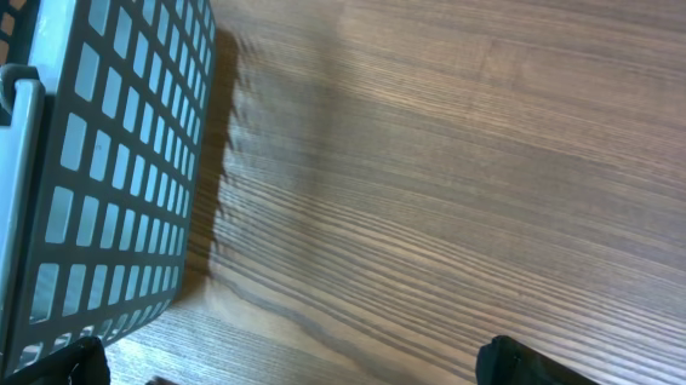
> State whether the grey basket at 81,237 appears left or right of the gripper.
left
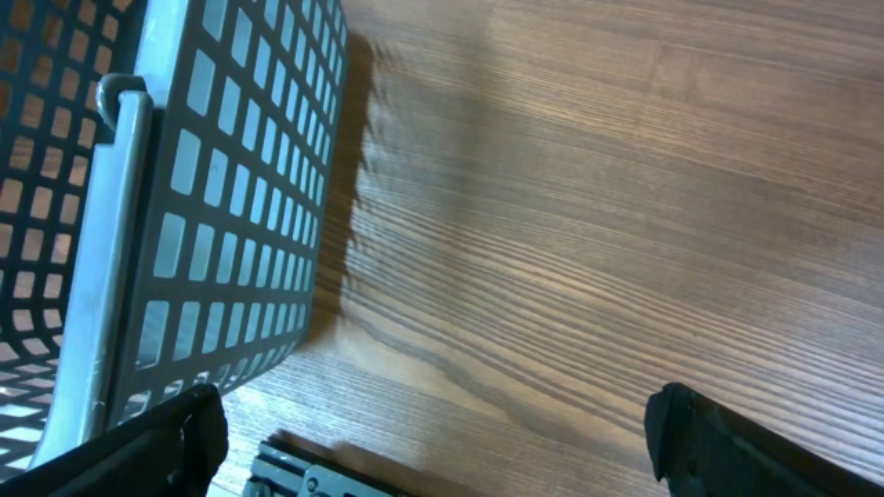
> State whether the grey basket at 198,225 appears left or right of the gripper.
left
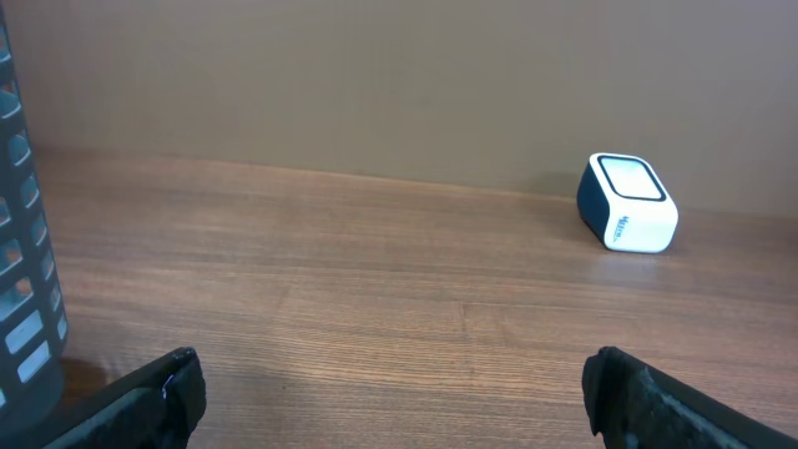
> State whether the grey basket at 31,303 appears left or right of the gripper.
left
